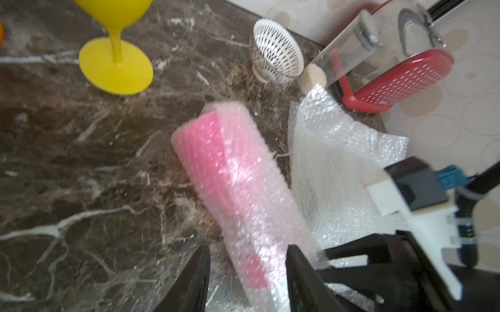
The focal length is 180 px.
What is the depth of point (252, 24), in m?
0.384
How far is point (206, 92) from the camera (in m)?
0.274
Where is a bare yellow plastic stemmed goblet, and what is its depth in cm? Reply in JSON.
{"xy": [115, 65], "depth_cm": 21.5}
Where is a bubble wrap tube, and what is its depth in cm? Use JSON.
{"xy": [221, 148], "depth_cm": 17.4}
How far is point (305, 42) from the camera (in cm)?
48.5
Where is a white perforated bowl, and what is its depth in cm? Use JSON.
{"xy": [275, 50], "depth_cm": 35.2}
